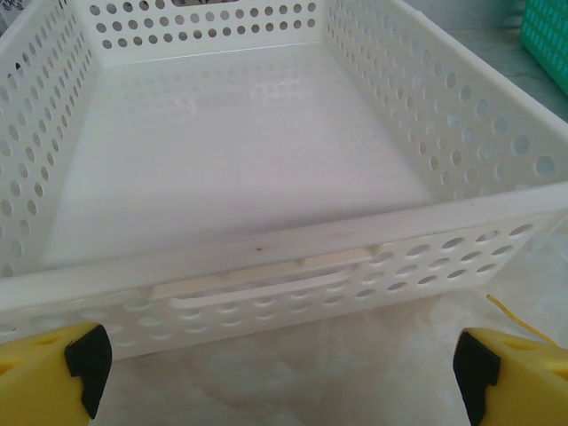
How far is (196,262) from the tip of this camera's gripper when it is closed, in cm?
3.2

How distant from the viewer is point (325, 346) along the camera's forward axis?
0.16m

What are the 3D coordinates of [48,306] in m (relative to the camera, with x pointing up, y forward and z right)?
(-0.026, 0.100, -0.066)

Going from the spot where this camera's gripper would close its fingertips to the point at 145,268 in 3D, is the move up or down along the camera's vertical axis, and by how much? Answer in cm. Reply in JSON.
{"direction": "up", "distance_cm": 2.0}

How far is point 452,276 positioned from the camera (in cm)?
15.8

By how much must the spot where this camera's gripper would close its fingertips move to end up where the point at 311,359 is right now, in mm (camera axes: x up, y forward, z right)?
(-31, 63, 14)

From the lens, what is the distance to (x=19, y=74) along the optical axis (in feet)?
0.70

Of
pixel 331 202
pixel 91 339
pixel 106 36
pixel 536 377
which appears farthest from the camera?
pixel 106 36

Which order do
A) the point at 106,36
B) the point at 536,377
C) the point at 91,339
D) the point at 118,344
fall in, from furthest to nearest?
the point at 106,36 > the point at 118,344 > the point at 91,339 > the point at 536,377

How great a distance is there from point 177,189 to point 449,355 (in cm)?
18.1

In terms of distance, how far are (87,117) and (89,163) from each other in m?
0.06

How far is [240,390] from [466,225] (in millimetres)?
112

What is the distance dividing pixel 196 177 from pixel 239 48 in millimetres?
191

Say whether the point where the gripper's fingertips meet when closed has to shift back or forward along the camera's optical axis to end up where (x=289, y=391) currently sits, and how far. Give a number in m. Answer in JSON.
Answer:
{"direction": "forward", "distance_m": 0.055}

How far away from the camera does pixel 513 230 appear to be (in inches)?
5.23

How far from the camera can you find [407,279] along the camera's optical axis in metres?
0.15

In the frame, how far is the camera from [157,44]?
0.35m

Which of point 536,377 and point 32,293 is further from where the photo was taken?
point 32,293

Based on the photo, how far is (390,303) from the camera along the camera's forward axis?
16.7 centimetres

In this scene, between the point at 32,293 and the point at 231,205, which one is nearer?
the point at 32,293

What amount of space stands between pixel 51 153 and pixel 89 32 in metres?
0.17

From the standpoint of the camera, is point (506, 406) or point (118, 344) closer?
point (506, 406)

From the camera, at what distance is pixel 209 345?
163 millimetres

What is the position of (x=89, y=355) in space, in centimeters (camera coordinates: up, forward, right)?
(-3.5, 8.6, -4.7)

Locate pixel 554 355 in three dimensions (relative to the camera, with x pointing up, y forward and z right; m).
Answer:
(-0.030, 0.074, 0.059)

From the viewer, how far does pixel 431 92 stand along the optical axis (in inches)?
8.06

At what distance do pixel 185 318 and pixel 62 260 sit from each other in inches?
4.29
